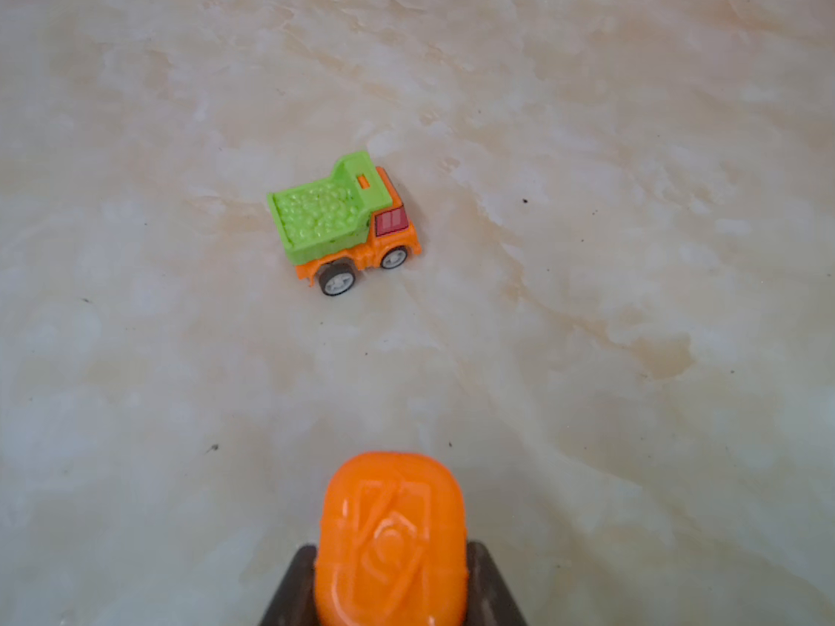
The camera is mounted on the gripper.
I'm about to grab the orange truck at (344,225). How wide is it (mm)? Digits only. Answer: 40
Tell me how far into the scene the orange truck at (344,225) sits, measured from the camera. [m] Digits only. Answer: 0.164
